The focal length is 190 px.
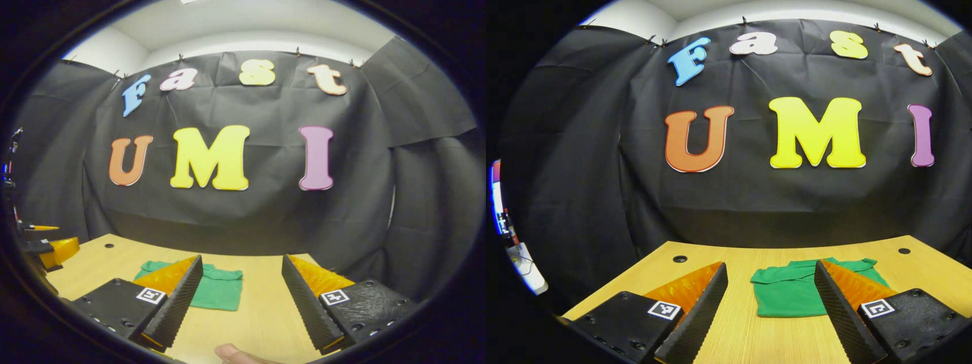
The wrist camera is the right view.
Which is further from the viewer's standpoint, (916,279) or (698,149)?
(698,149)

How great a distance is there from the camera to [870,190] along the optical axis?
0.498m

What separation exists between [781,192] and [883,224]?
43.6cm

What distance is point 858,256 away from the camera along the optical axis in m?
0.454

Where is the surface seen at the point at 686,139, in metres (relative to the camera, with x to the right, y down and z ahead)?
(-0.174, -0.188, 0.706)

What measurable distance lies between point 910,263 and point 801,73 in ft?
2.900

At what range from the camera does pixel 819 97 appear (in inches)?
21.72

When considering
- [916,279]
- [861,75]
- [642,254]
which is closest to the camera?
[916,279]

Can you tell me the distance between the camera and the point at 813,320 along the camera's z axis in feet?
0.801

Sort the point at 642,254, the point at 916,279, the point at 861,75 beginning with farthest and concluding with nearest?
1. the point at 642,254
2. the point at 861,75
3. the point at 916,279

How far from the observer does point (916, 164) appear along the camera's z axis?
42.0 cm

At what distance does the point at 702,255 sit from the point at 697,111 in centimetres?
62.2

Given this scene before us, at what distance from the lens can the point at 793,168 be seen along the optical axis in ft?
1.938

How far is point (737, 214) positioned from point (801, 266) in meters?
0.298

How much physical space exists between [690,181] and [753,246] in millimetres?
362

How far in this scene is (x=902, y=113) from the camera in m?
0.429

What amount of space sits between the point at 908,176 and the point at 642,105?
46.66 inches

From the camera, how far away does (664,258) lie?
0.590 metres

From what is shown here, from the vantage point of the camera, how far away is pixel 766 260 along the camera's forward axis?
1.799 feet

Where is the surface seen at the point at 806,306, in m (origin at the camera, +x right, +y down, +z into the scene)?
(0.148, 0.311, 0.293)

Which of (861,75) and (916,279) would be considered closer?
(916,279)

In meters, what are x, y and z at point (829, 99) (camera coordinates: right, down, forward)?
(0.345, -0.352, 0.540)

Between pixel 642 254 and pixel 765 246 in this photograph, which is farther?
pixel 642 254
